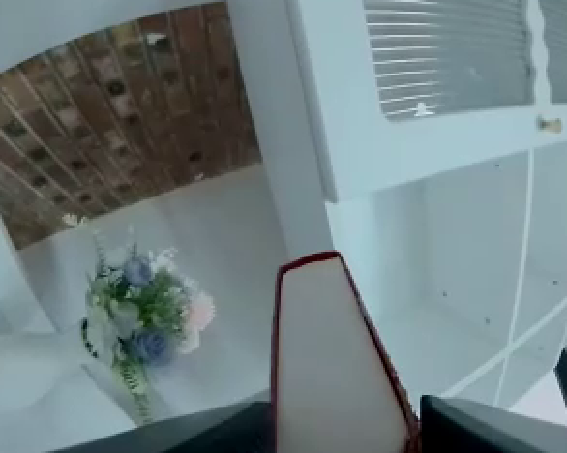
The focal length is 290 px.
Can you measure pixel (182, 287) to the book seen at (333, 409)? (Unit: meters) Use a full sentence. The 3D distance between pixel (182, 287) and the book seen at (333, 409) comes to 0.367 meters.
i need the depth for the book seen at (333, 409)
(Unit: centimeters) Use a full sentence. In this image, the depth of the book seen at (333, 409) is roughly 8.8 centimeters.
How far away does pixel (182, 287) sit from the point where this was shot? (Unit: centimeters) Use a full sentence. Pixel (182, 287) has a depth from the camera of 41.7 centimeters.
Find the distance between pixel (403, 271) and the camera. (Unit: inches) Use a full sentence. Seen from the camera, pixel (403, 271) lies at a depth of 24.6 inches.
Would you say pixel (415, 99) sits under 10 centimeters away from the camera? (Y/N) N
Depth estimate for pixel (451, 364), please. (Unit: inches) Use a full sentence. The camera sees pixel (451, 364) at a depth of 18.1 inches.
